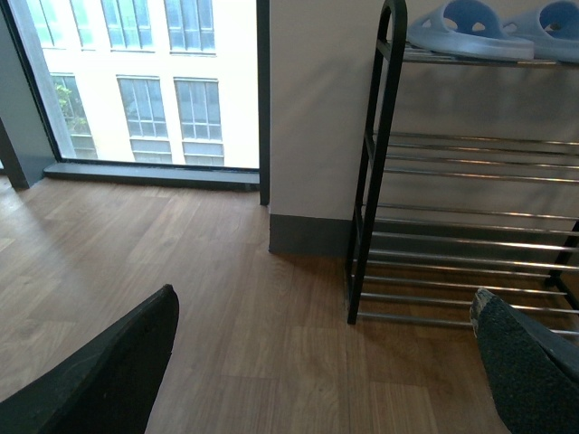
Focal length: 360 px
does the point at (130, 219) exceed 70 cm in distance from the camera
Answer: Yep
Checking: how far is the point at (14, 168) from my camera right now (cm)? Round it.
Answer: 128 cm
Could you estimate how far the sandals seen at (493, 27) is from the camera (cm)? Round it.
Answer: 47 cm
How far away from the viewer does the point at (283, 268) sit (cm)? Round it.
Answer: 90 cm
